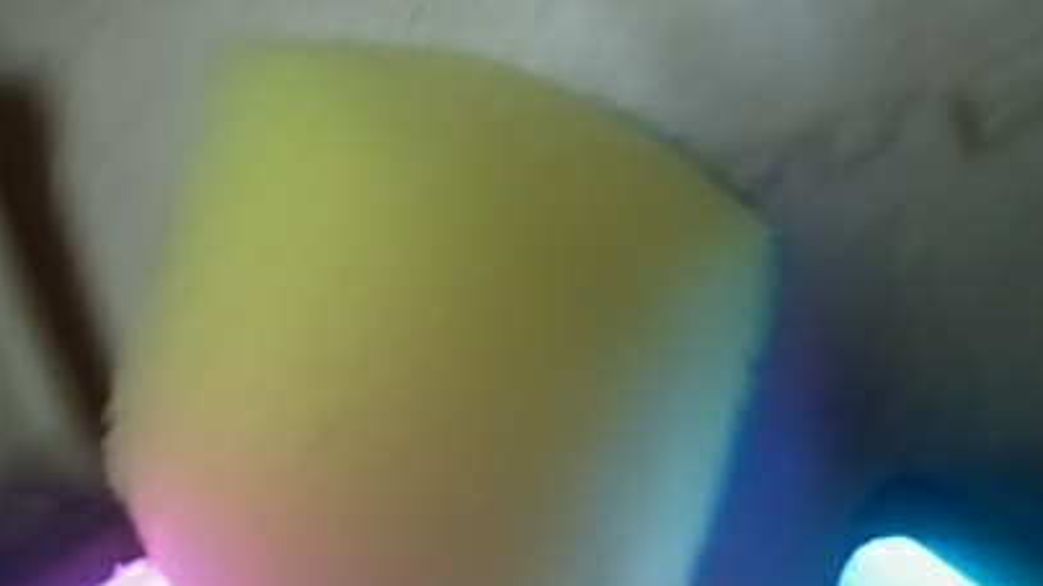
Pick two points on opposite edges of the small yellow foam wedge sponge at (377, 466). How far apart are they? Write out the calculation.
Physical span ≈ 5.3 cm
Edge pixels: (120, 388), (696, 564)
Span in the image = √((696 − 120)² + (564 − 388)²) = 602 px
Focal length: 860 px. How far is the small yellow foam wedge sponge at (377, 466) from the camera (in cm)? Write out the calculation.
Distance from the camera = focal length × physical span ÷ span in the image = 860 × 5.3 ÷ 602 = 7.6 cm
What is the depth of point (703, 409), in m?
0.072
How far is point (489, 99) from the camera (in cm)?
7.3
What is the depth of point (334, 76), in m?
0.074
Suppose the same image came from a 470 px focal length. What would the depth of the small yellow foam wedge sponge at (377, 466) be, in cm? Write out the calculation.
Distance from the camera = focal length × physical span ÷ span in the image = 470 × 5.3 ÷ 602 = 4.1 cm
